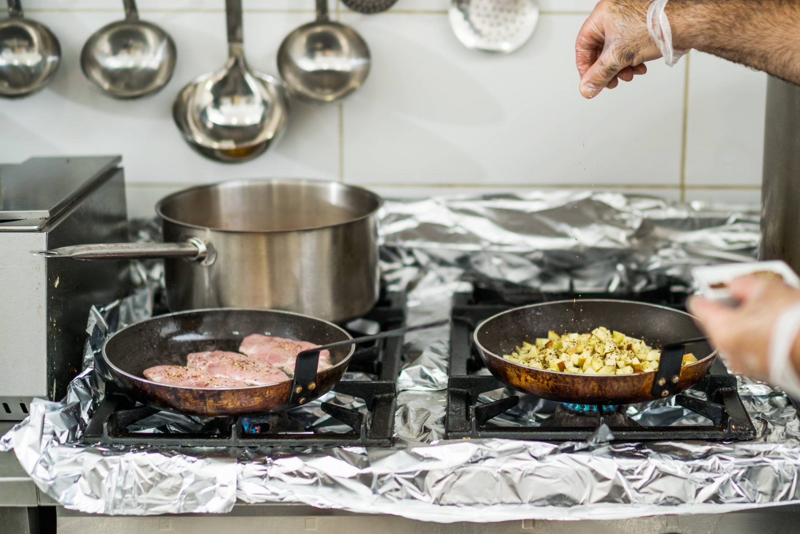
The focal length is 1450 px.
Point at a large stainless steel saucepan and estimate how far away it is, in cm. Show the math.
Location: (262, 247)
Edges: (45, 251), (376, 247)
Size in the image = √((376 − 45)² + (251 − 247)²) = 331 px
Actual size ≈ 39.3 cm
Distance from the camera = focal length × actual size ÷ size in the image = 1450 × 39.3 ÷ 331 = 172.2 cm
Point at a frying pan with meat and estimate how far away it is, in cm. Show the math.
Location: (214, 338)
Edges: (104, 360), (355, 349)
Size in the image = √((355 − 104)² + (360 − 349)²) = 251 px
Actual size ≈ 28.7 cm
Distance from the camera = focal length × actual size ÷ size in the image = 1450 × 28.7 ÷ 251 = 165.8 cm
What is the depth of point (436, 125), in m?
2.030
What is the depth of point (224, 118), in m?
1.946
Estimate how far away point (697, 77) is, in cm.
202.0
